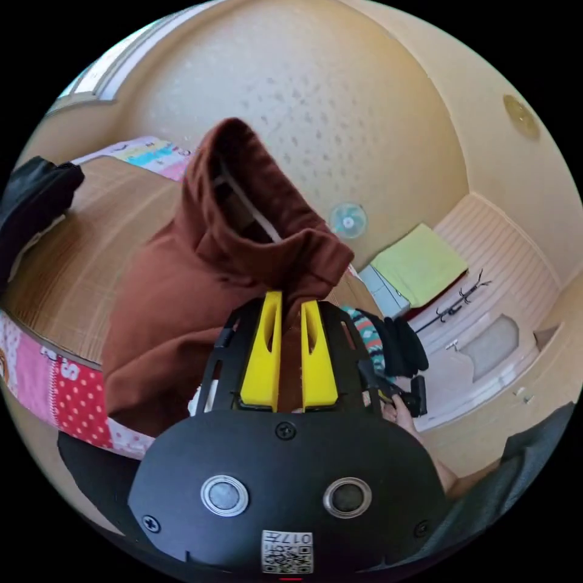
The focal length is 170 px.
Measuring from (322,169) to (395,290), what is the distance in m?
1.816

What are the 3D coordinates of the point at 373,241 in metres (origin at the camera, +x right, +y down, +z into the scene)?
(1.181, -0.828, 2.299)

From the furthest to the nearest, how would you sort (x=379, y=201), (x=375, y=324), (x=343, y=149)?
1. (x=379, y=201)
2. (x=343, y=149)
3. (x=375, y=324)

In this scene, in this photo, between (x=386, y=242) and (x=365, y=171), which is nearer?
(x=365, y=171)

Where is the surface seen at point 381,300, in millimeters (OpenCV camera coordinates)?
(1274, 40, 2283)

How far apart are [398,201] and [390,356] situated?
7.016ft

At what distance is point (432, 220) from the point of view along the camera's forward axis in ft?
6.961

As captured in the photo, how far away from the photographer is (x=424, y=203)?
1.870m

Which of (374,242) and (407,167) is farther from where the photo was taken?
(374,242)

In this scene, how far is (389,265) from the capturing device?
2.335m

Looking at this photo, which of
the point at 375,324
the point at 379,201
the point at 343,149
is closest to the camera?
the point at 375,324

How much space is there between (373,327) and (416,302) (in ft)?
5.535

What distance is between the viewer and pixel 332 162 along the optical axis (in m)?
1.389

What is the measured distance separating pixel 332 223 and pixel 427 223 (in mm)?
1926

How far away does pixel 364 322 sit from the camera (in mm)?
827

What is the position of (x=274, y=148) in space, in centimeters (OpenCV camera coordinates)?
(-16.8, -135.1, 120.4)

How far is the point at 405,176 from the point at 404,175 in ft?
0.110

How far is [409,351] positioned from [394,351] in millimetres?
186

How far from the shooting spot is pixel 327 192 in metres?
1.638

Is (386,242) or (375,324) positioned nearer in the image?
(375,324)

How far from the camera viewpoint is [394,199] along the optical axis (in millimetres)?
1808

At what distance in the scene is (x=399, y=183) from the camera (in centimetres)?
163.6

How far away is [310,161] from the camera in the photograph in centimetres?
135.4
